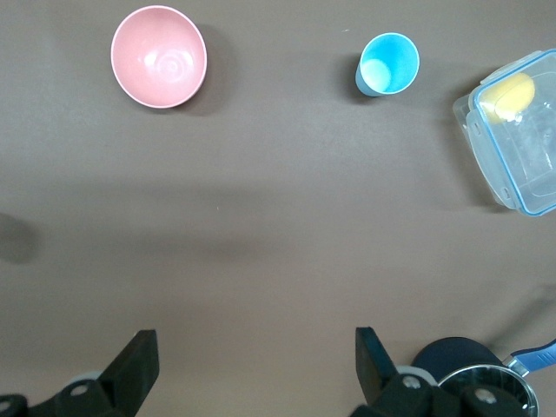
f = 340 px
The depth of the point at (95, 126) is 20.8 inches.
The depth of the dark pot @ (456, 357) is 20.6 inches.
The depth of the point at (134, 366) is 4.9 inches.
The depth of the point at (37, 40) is 20.0 inches.
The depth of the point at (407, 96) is 20.1 inches.
